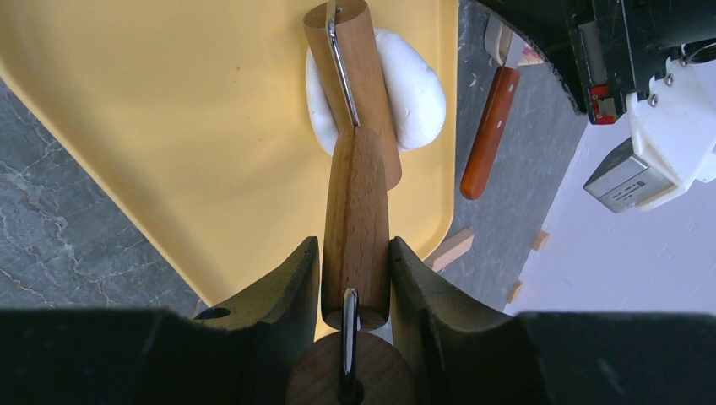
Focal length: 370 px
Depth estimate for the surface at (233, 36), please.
around 0.161 m
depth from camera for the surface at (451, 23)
around 0.240 m
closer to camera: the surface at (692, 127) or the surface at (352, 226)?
the surface at (352, 226)
